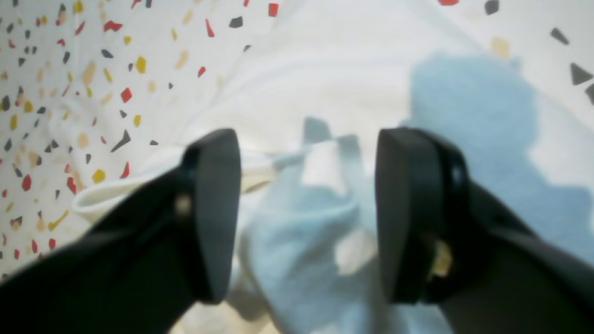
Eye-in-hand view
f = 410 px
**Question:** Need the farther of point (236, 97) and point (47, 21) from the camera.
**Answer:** point (47, 21)

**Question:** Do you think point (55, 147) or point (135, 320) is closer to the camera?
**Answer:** point (135, 320)

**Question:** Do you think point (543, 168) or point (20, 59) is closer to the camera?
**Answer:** point (543, 168)

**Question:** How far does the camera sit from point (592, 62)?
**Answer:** approximately 0.162 m

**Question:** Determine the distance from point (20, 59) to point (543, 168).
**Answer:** approximately 0.411 m

